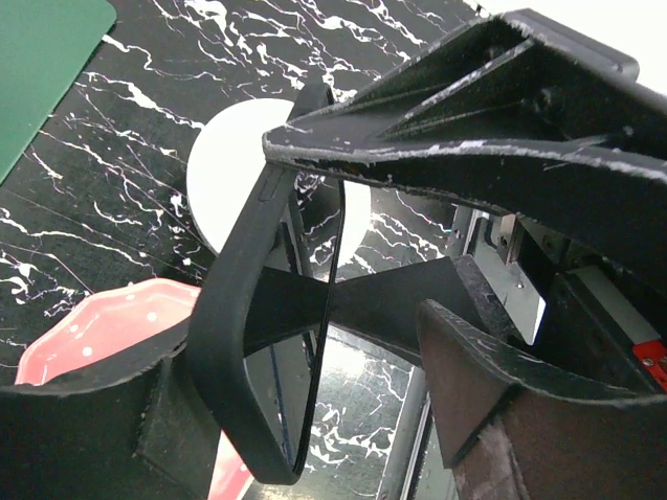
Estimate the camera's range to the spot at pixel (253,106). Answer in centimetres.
Approx. 33.4 cm.
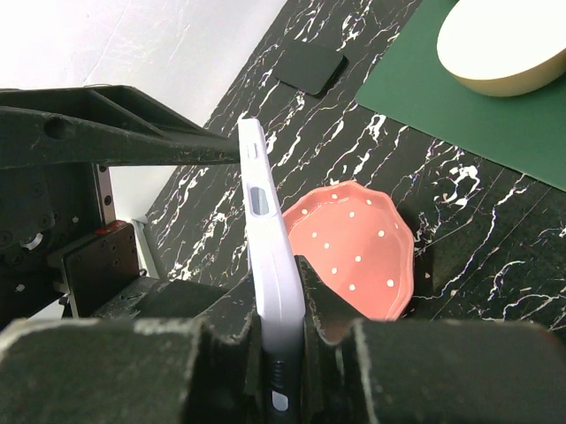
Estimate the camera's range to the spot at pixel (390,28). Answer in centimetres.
Approx. 45.2 cm.
